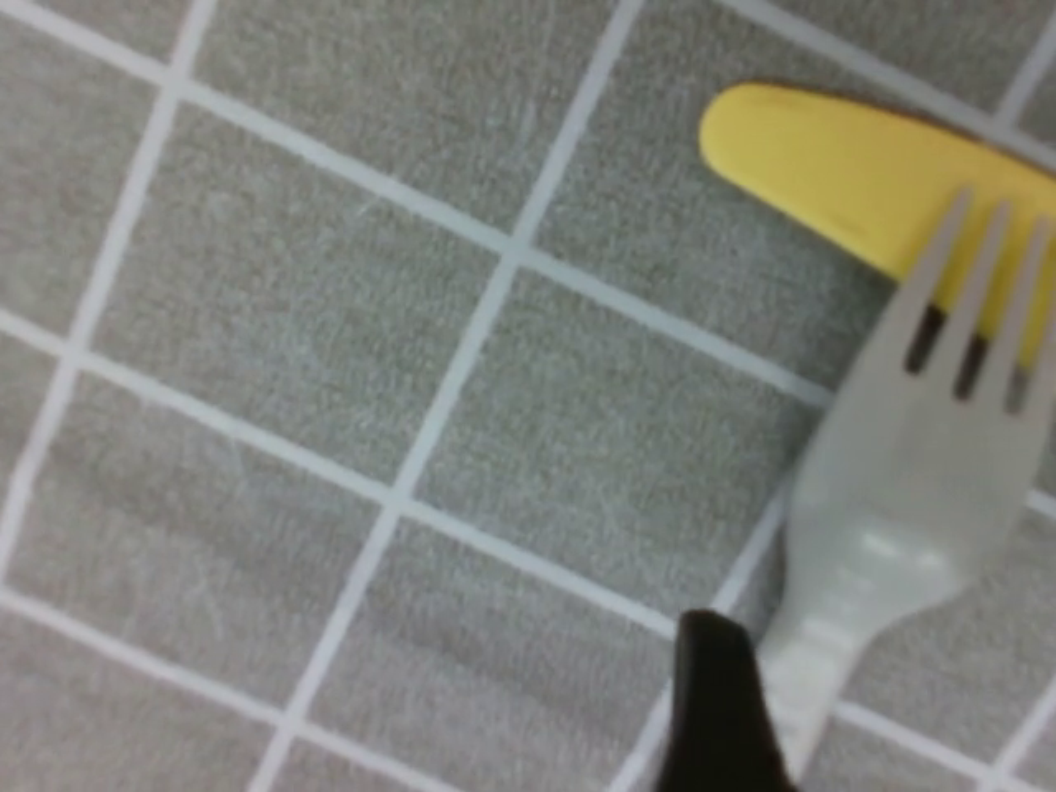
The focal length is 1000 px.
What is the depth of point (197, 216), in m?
0.15
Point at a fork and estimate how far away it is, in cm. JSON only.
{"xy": [918, 469], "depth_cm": 14.9}
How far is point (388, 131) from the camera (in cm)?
14.8
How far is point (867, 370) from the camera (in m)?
0.15
